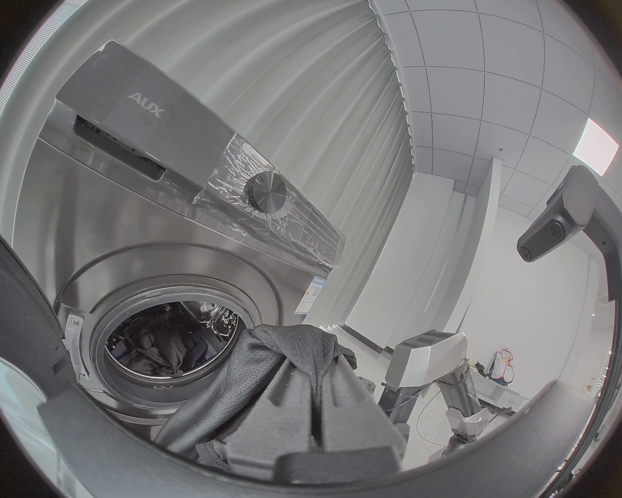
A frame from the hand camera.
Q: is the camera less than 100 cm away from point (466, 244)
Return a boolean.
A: False
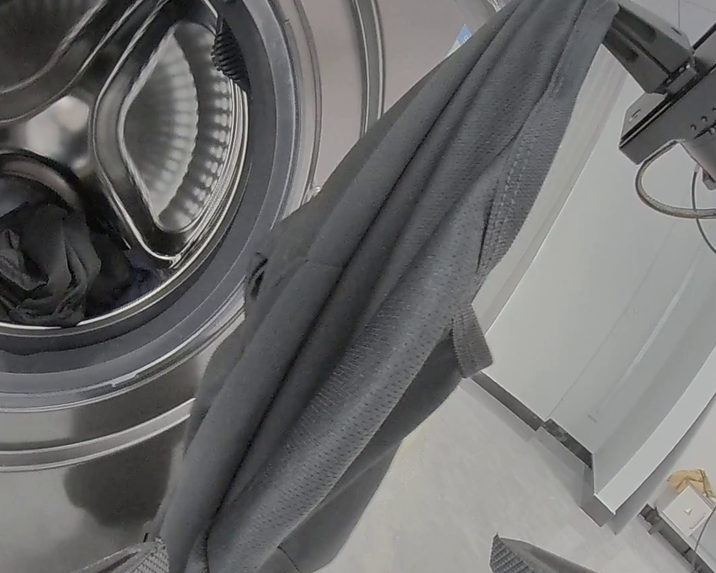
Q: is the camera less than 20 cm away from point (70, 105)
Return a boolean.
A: False
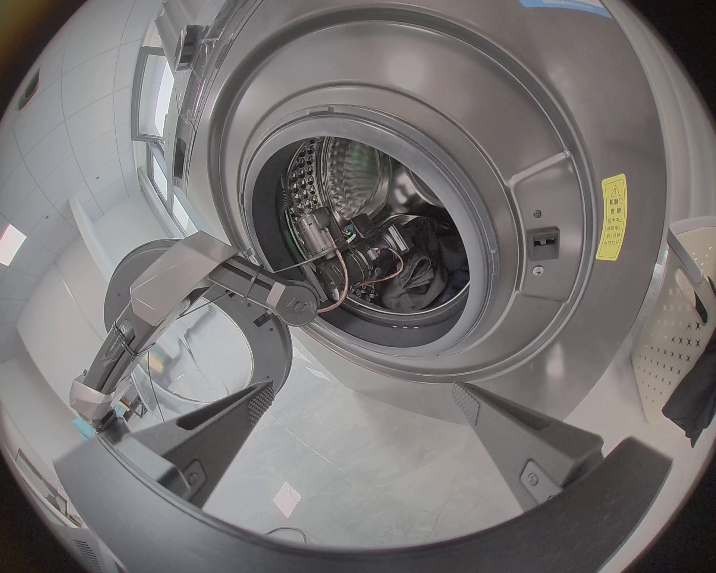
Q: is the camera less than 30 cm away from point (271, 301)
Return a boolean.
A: True
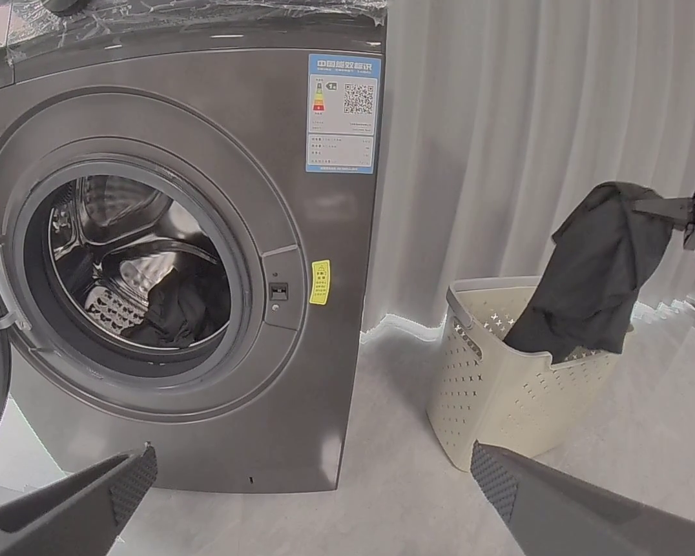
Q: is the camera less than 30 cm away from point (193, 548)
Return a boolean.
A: False
